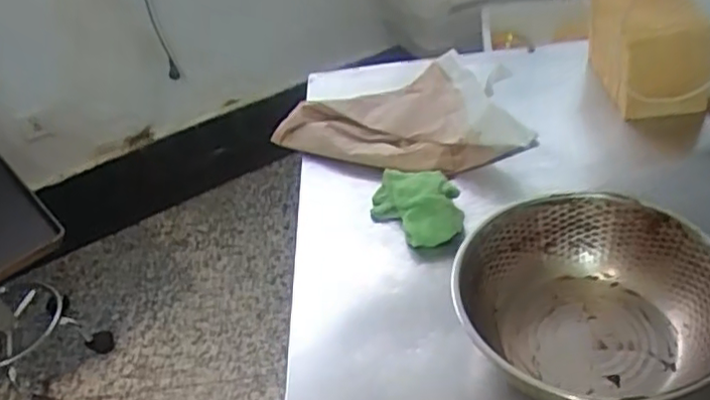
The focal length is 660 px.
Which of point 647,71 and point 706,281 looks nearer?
point 706,281

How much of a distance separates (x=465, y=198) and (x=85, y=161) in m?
1.987

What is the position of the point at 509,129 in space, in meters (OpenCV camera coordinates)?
(0.203, -0.093, 0.863)

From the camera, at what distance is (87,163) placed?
8.157ft

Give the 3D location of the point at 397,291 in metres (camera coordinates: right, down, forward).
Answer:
(0.048, 0.103, 0.744)

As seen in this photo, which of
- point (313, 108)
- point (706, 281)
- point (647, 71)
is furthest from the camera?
point (313, 108)

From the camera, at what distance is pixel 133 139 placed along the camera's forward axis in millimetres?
2502

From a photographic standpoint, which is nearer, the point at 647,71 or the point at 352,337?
the point at 352,337

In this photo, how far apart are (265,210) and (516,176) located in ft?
4.946

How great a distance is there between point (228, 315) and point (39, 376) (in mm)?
516

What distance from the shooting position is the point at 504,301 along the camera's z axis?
2.249 ft

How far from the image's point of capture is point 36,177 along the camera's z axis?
2375 mm

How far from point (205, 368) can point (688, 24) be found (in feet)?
4.627

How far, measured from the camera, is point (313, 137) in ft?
3.175

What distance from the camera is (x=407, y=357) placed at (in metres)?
0.662

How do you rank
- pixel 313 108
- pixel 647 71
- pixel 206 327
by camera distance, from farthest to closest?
pixel 206 327, pixel 313 108, pixel 647 71

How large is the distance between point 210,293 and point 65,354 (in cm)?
41.5

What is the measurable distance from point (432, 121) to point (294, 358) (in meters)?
0.384

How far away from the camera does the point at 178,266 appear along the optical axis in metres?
2.139

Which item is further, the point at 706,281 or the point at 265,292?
the point at 265,292

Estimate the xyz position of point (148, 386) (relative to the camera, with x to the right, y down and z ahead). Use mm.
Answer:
(-531, 482, 1756)

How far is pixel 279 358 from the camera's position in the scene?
178.1cm

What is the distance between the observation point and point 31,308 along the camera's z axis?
6.806ft
